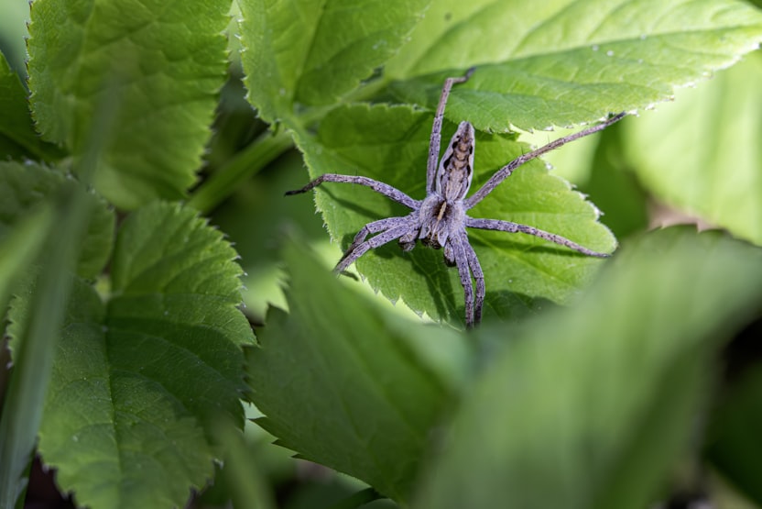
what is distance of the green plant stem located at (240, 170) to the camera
roughly 110 millimetres

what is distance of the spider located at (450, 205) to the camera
roughly 108 millimetres

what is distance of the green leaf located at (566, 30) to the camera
roughly 106 millimetres

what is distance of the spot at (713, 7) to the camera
roughly 101 millimetres

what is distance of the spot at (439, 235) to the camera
roughly 102 millimetres

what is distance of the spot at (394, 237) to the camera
roughly 104 millimetres

